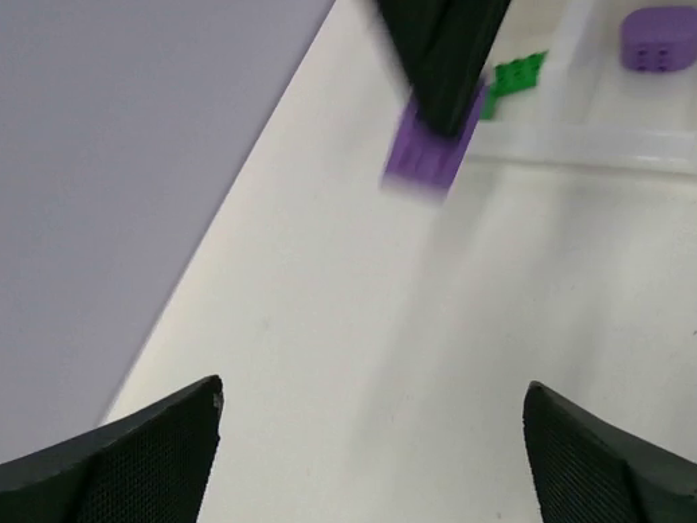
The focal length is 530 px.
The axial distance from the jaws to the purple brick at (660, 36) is thirty-eight centimetres.
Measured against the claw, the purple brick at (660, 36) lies right.
